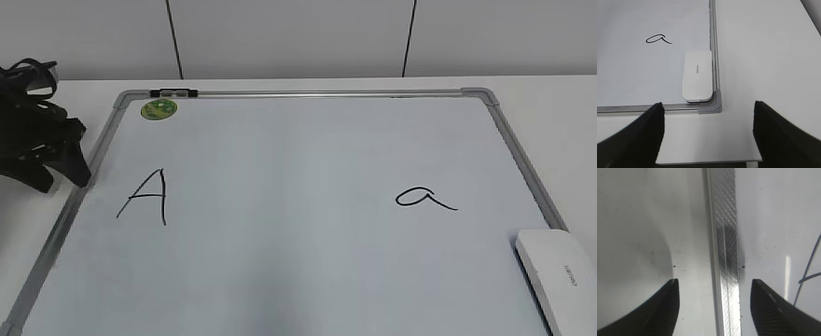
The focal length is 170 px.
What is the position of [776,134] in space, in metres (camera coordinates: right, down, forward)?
(0.033, 0.028, 0.086)

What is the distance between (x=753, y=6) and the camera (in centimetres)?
53.8

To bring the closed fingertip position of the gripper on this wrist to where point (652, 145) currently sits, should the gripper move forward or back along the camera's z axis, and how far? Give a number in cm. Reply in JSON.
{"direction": "back", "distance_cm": 2.4}

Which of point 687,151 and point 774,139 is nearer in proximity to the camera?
point 774,139

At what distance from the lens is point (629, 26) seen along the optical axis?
514 millimetres

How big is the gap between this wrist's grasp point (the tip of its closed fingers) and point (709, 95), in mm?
208

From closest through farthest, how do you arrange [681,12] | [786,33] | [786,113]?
[786,113] < [786,33] < [681,12]

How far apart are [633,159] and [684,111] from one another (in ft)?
0.918

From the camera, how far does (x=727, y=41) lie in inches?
18.07

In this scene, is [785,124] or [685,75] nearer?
[785,124]

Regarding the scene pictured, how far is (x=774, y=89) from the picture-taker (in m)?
0.372

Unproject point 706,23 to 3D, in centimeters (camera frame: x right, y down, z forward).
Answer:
(-0.9, -15.8, 50.2)

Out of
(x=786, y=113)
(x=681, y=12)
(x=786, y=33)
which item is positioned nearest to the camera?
(x=786, y=113)

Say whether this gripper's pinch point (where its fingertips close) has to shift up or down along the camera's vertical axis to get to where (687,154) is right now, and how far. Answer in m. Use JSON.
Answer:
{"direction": "down", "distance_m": 0.112}

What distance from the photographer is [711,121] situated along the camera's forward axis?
34.0cm

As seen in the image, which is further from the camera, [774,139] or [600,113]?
[600,113]

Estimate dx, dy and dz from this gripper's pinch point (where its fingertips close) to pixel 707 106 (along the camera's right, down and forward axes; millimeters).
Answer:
(-4, 33, 223)

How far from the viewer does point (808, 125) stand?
326 millimetres

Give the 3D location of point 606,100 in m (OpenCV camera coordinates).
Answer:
(-0.223, 0.051, 0.376)

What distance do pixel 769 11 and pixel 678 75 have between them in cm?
33.9

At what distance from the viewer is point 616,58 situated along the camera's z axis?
44.3 centimetres

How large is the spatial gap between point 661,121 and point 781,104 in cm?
30.1

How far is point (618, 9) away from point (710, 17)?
0.307 meters

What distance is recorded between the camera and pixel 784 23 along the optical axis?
48.6 cm

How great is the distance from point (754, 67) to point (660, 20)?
1.034 feet

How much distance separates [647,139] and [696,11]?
0.506 m

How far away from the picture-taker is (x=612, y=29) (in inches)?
20.01
